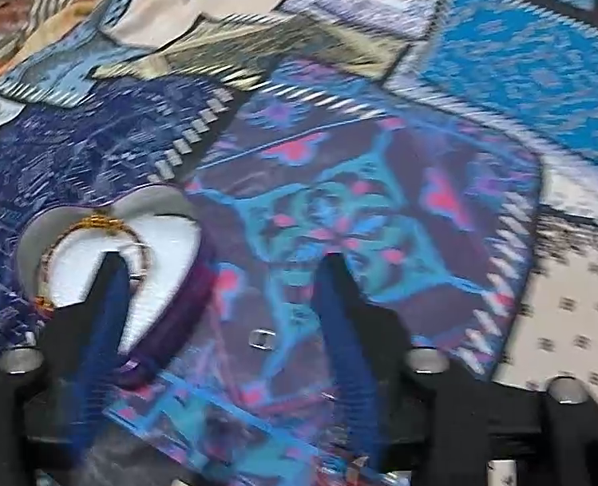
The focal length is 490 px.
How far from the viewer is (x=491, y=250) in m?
0.245

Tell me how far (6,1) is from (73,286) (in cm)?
93.0

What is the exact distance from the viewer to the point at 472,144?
289 mm

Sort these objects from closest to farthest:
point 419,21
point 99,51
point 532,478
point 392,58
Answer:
point 532,478
point 392,58
point 99,51
point 419,21

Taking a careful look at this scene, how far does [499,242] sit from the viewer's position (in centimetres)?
24.7

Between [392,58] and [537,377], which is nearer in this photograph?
[537,377]

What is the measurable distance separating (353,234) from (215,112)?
0.124 metres

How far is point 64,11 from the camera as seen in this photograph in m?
0.558

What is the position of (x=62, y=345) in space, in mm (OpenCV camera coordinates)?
(-40, 19, 78)

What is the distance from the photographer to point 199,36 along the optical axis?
1.497 feet

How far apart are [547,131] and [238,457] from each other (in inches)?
13.07

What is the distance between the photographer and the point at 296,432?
0.700 feet

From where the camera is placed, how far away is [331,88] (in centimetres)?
31.3

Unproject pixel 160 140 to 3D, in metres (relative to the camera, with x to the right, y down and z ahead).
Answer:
(-0.086, -0.063, 0.293)

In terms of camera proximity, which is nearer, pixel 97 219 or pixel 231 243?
pixel 97 219

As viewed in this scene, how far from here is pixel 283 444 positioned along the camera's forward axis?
8.28 inches

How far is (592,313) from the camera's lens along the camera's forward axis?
228 mm

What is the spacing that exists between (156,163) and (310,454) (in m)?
0.187

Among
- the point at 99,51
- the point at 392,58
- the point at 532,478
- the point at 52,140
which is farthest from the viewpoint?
the point at 99,51

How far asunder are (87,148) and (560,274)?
28.5 cm

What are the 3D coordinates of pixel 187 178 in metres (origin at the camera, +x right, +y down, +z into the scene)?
(-0.064, -0.037, 0.278)

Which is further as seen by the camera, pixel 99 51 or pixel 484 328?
pixel 99 51

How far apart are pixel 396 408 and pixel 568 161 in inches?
12.32
